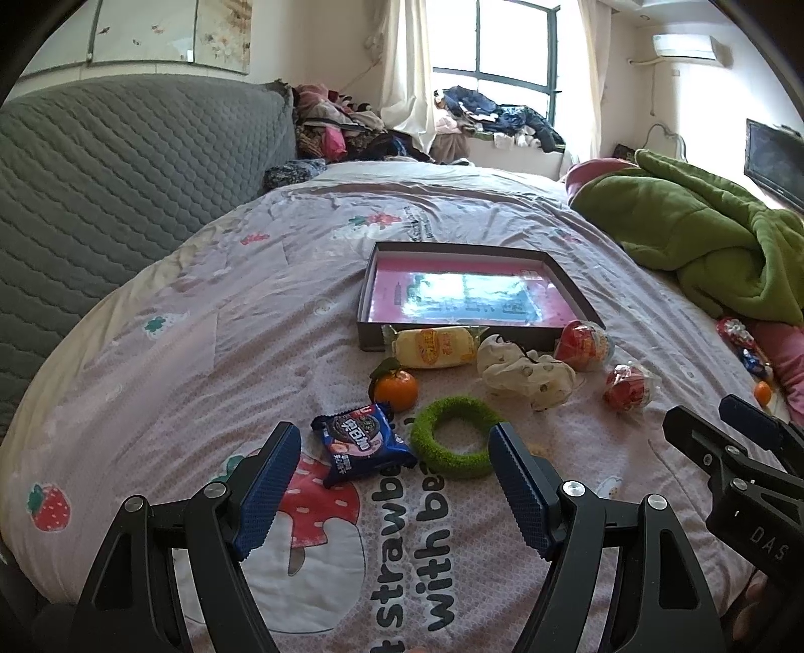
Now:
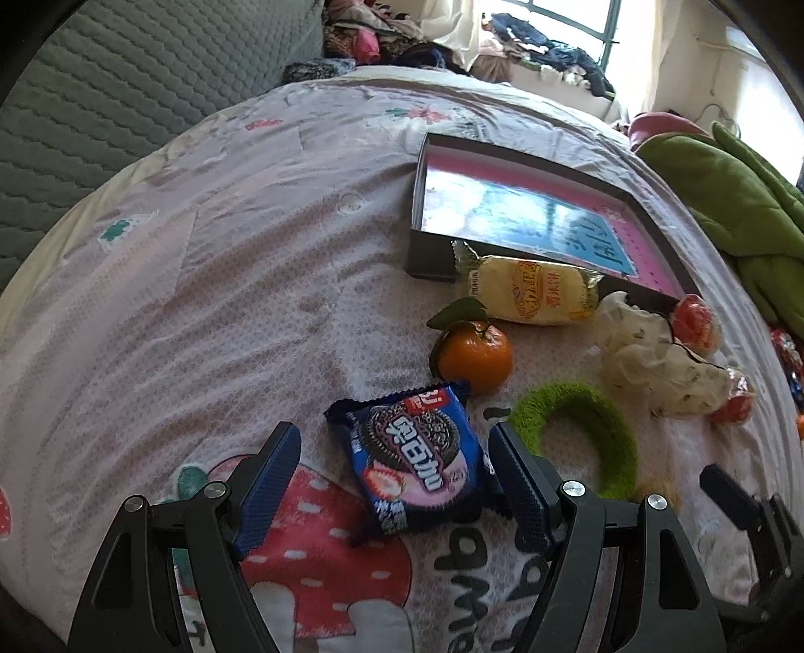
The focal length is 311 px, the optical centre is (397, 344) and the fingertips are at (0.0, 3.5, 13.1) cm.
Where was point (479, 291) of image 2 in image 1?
[397, 353]
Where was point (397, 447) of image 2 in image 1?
[346, 432]
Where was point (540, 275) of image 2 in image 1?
[437, 336]
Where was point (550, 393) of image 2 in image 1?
[440, 403]
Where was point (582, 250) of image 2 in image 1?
[491, 311]
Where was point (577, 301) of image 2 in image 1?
[465, 348]
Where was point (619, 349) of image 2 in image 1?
[485, 370]
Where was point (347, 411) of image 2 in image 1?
[322, 420]
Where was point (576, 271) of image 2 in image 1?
[464, 329]
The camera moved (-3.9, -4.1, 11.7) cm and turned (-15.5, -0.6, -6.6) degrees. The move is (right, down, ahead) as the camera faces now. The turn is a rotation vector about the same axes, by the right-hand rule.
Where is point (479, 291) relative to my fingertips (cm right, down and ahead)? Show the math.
Match in image 1: (397, 353)
Lens distortion: small
Corrected for the turn = (397, 353) rotated by (15.5, 0.6, 6.6) degrees = (404, 268)
Parallax in x = 404 - 479 = -75 px
Pixels from centre = 404 - 397 = 7 px
Depth = (focal length · move right - pixels from centre · move ahead) / parallax = (311 · (-3.9) - 7 · 11.7) / (-75) = (-1212.9 - 81.9) / (-75) = -1294.8 / (-75) = 17.3 cm
Right of the camera ≈ 4.7 cm
Down from the camera ≈ -3.1 cm
Offset = (right, down, depth) - fingertips = (4.7, -3.1, 17.3) - (0.0, 3.5, 13.1) = (4.7, -6.6, 4.2) cm
Between the fingers? no
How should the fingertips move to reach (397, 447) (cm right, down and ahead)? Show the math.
Match in image 1: (346, 432)
Lens distortion: small
Corrected for the turn = (346, 432) rotated by (15.5, 0.6, 6.6) degrees = (346, 340)
Parallax in y = 340 - 447 = -107 px
Pixels from centre = 340 - 344 = -4 px
Depth = (focal length · move down - pixels from centre · move ahead) / parallax = (311 · (-4.1) - (-4) · 11.7) / (-107) = (-1275.1 - (-46.8)) / (-107) = -1228.3 / (-107) = 11.5 cm
Right of the camera = (x - centre x) · depth / focal length = (397 - 397) · 11.5 / 311 = 0.0 cm
Down from the camera = (y - centre y) · depth / focal length = (447 - 344) · 11.5 / 311 = 3.8 cm
Offset = (right, down, depth) - fingertips = (0.0, 3.8, 11.5) - (0.0, 3.5, 13.1) = (0.0, 0.3, -1.6) cm
Between the fingers? yes
